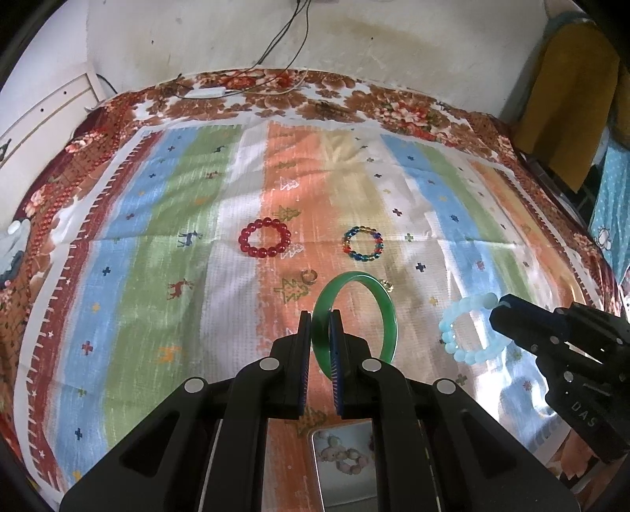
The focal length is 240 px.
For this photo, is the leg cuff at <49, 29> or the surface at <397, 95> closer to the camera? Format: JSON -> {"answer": null}
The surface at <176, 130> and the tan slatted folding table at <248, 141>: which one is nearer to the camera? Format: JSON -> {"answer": null}
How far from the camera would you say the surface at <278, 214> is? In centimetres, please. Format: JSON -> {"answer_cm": 36.2}
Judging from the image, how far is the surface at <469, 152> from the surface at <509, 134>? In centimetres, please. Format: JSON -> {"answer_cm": 41.9}
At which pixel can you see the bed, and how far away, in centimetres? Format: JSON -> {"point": [117, 275], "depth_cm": 24.7}
